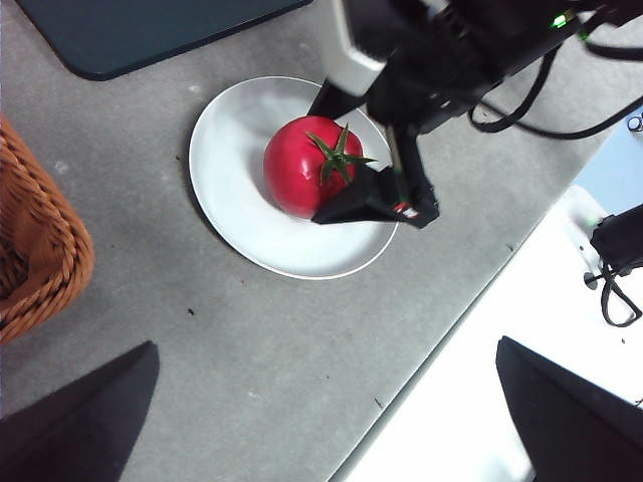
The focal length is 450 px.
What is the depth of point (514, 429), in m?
0.40
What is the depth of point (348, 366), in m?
0.36
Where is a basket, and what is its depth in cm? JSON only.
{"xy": [45, 241], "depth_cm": 25.8}
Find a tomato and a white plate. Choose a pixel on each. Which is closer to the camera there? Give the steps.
Tomato: pixel (295, 158), depth ~ 32.4 cm
White plate: pixel (235, 128), depth ~ 38.8 cm
Comparison: 32.4 < 38.8
Closer to the camera: tomato
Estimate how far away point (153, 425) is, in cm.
29.4
